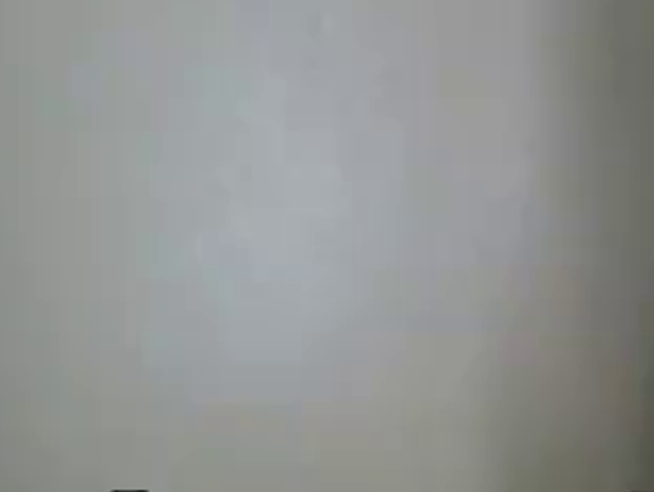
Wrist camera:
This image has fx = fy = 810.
Q1. Work out how far the spot at (596, 443) is from the camera's viewpoint. I need it in mm. Answer in a sentence.
A1. The camera sees the spot at (596, 443) at a depth of 642 mm.

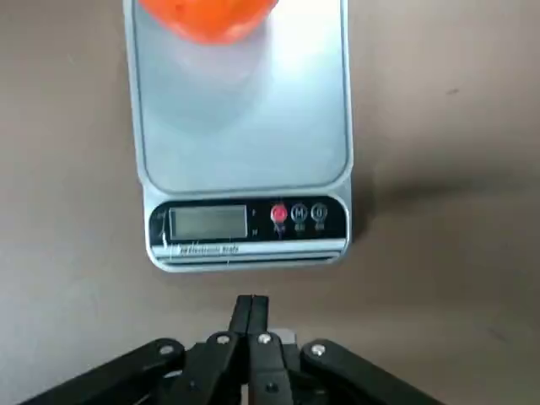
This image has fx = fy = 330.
Q2. Work out how far the spot at (126, 380) is from the camera's viewpoint. I need it in mm. Answer in a sentence.
A2. The camera sees the spot at (126, 380) at a depth of 89 mm.

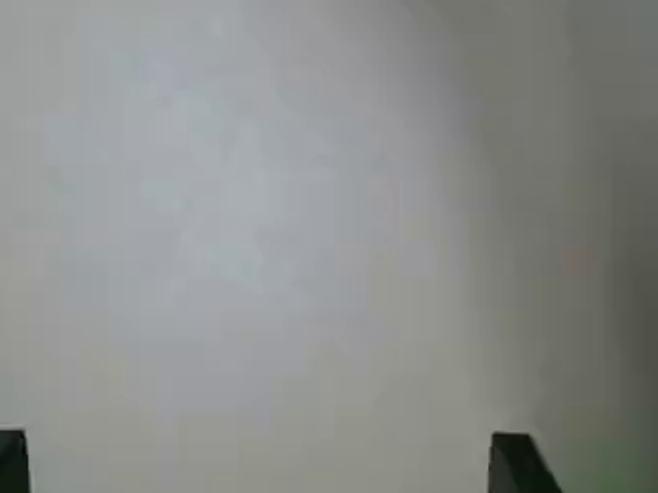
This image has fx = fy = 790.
Q3. Work out how far the spot at (541, 227) is from the camera's viewpoint. I need it in mm. Answer in a sentence.
A3. The camera sees the spot at (541, 227) at a depth of 580 mm.

